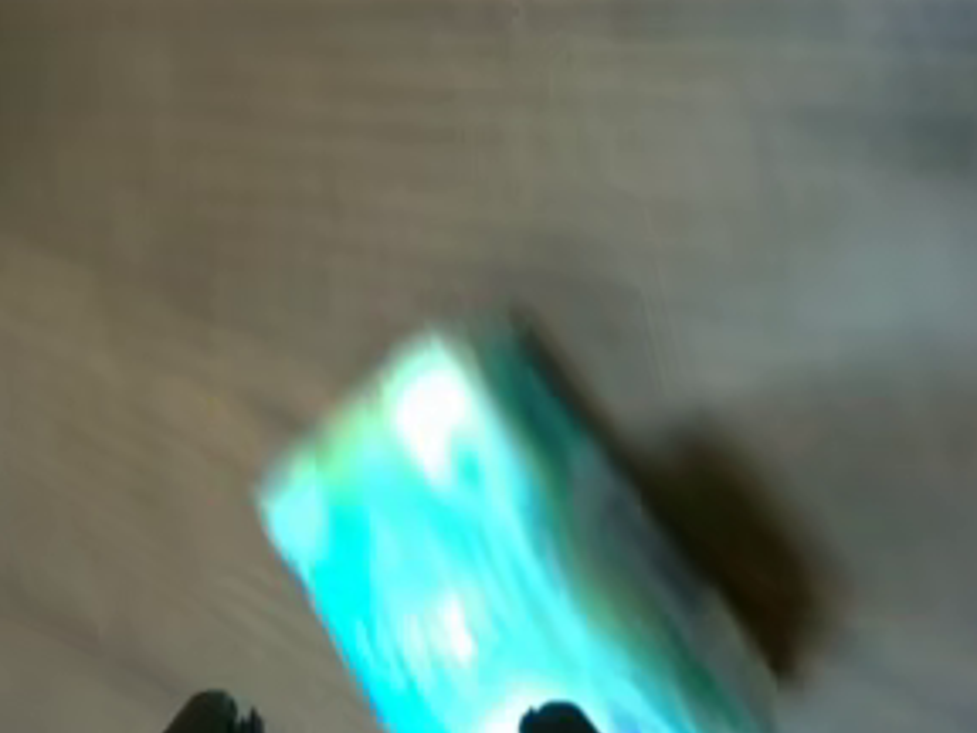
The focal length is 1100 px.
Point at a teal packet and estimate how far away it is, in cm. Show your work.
Position in the image: (510, 598)
Opposite edges: (382, 715), (645, 517)
Apparent size = √((645 − 382)² + (715 − 517)²) = 329 px
Real size ≈ 4.8 cm
Depth = focal length × real size ÷ apparent size = 1100 × 4.8 ÷ 329 = 16.0 cm
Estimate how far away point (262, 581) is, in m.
0.220
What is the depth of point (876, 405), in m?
0.160
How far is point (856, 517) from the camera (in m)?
0.163
